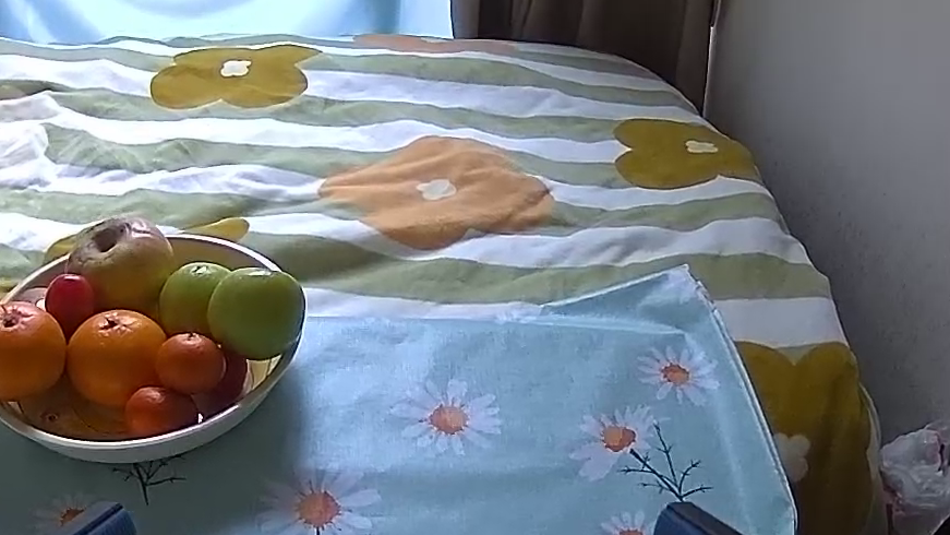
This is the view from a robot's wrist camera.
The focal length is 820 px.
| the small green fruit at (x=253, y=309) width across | 2.1 inches |
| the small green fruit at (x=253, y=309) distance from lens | 16.8 inches |
